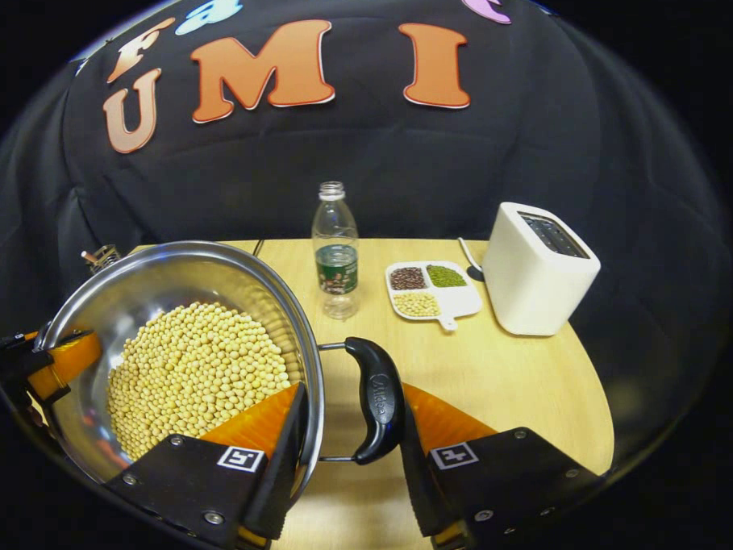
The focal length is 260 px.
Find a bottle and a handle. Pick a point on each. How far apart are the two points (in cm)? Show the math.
Bottle: pixel (336, 236), depth ≈ 31.5 cm
Handle: pixel (383, 404), depth ≈ 10.6 cm
Gap in the image plane ≈ 12.3 cm
Depth gap = 31.5 − 10.6 = 20.9 cm
Total distance = √(gap in the image plane² + depth gap²) = √(12.3² + 20.9²) = 24.3 cm
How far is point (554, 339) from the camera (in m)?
0.303
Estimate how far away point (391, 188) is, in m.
0.605
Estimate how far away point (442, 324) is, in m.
0.348
